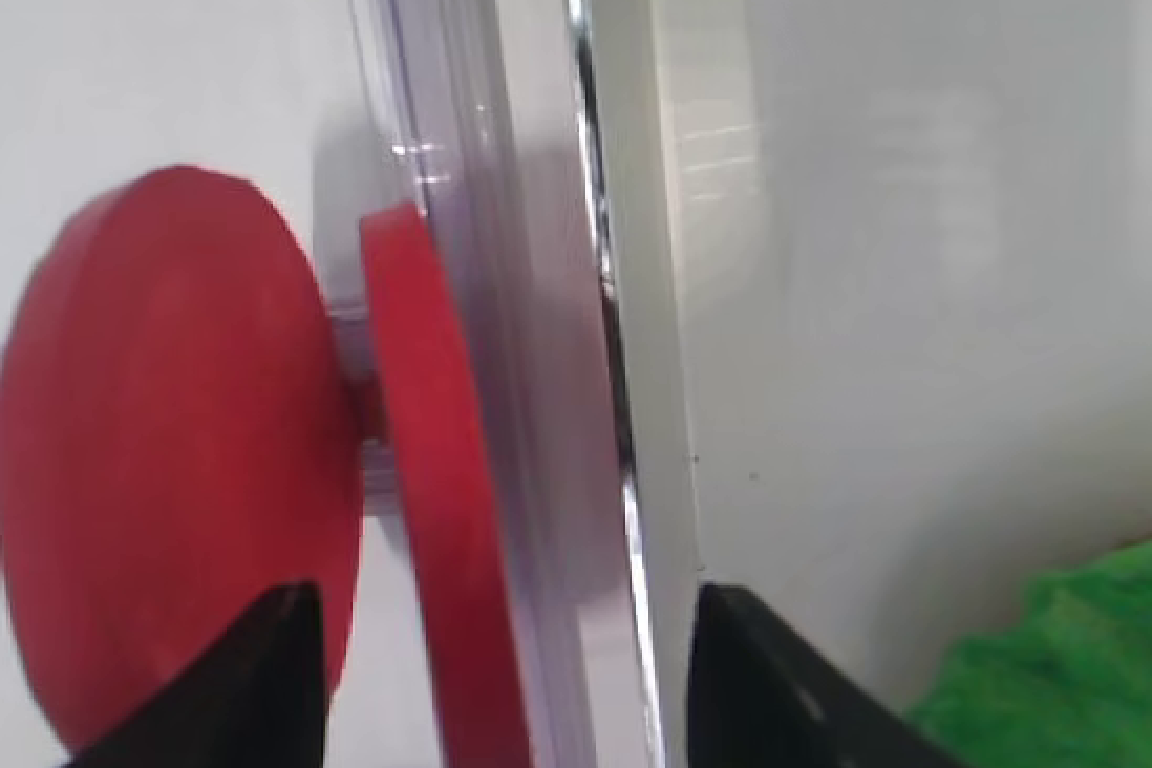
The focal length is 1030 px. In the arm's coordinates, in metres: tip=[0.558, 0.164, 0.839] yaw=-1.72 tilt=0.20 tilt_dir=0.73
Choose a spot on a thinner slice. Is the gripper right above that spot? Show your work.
Thinner slice: at (443, 561)
Where the gripper would land: (506, 626)
Offset right in the picture ≈ -0.003 m
Offset up in the picture ≈ 0.017 m
Picture right, in the arm's axes = (cos(yaw), sin(yaw)) = (cos(-1.72), sin(-1.72)) = (-0.149, -0.989)
Picture up, in the arm's axes = (-sin(yaw), cos(yaw)) = (0.989, -0.149)
Move = offset right × picture right + offset up × picture up = -0.003 × (-0.149, -0.989) + 0.017 × (0.989, -0.149) = (0.017, 0.000) m
New position = tip + move = (0.558, 0.164) + (0.017, 0.000) = (0.575, 0.164) m
Length of the move = √(0.017² + 0.000²) = 0.017 m
Lined up (within 0.02 m)? 0.017 < 0.02, so yes
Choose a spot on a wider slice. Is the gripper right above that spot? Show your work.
Wider slice: at (171, 498)
Where the gripper would land: (506, 626)
Offset right in the picture ≈ -0.035 m
Offset up in the picture ≈ 0.018 m
Picture right, in the arm's axes = (cos(yaw), sin(yaw)) = (cos(-1.72), sin(-1.72)) = (-0.149, -0.989)
Picture up, in the arm's axes = (-sin(yaw), cos(yaw)) = (0.989, -0.149)
Move = offset right × picture right + offset up × picture up = -0.035 × (-0.149, -0.989) + 0.018 × (0.989, -0.149) = (0.023, 0.032) m
New position = tip + move = (0.558, 0.164) + (0.023, 0.032) = (0.581, 0.196) m
Length of the move = √(0.023² + 0.032²) = 0.039 m
Lined up (within 0.02 m)? 0.039 ≥ 0.02, so no
